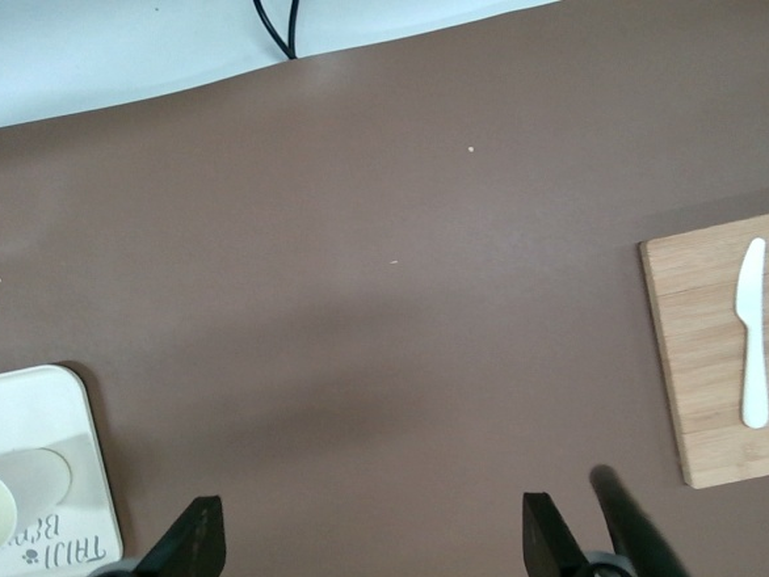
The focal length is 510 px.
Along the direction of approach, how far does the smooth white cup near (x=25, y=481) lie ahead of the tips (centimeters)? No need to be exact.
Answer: 27 centimeters ahead.
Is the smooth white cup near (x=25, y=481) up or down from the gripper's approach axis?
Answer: You'd move down.
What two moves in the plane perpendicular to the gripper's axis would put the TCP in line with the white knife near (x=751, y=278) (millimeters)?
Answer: Move the gripper 327 millimeters right and 60 millimeters up.
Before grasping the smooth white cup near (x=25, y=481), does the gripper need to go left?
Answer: yes
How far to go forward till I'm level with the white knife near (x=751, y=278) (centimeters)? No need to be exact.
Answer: About 30 centimeters, forward only.
